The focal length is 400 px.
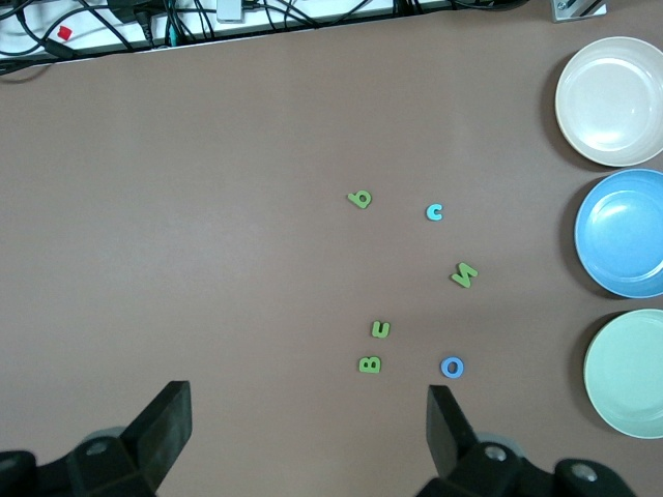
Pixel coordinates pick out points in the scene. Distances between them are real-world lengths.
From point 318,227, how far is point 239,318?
18.6 centimetres

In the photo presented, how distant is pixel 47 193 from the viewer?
0.612 meters

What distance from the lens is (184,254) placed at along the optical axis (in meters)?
0.618

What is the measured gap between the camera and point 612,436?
636 mm

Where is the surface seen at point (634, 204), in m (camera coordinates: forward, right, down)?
(0.627, 0.472, -0.076)

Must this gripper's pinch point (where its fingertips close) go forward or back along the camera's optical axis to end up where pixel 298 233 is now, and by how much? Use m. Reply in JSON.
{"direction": "forward", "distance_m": 0.457}

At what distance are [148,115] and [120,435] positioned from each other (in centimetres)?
60.7

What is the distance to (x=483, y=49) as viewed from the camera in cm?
62.5

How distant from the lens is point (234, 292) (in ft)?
2.035

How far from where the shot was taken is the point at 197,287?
61.9cm

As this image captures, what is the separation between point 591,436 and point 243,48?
32.31 inches

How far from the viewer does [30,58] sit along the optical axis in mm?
605

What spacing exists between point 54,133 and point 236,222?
311mm

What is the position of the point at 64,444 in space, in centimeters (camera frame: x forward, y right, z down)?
(61.7, -41.8, 29.7)

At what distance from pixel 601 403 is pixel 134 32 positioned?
0.913 m

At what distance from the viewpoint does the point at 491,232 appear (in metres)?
0.629

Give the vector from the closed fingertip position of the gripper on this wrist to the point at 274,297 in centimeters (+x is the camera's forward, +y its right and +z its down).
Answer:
(45.7, -8.4, 0.7)

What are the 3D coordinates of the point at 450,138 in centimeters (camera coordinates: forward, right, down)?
(62.5, 18.0, -17.9)

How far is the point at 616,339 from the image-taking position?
62.7 cm

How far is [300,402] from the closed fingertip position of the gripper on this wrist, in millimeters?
492

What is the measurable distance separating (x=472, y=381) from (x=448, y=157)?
354 millimetres

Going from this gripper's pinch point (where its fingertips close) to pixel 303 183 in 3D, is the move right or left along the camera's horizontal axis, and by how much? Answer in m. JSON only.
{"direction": "left", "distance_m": 0.039}
